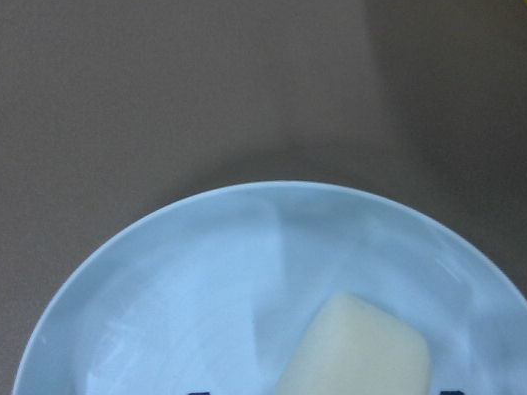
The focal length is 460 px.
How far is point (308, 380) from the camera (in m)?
0.14
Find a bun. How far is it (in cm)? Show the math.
Pixel: (356, 351)
Edge pixels: (301, 344), (426, 344)
Size in pixels = 426 - 301 = 125 px
Physical size: about 3.9 cm
Distance from the camera = focal length * physical size / size in pixels = 460 * 3.9 / 125 = 14.4 cm
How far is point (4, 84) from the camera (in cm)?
16.7
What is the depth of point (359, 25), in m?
0.16
